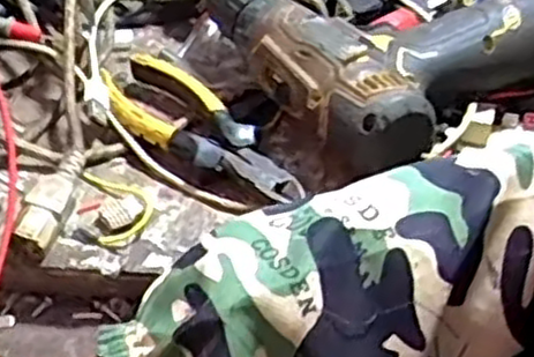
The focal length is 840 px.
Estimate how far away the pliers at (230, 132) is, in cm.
46.5
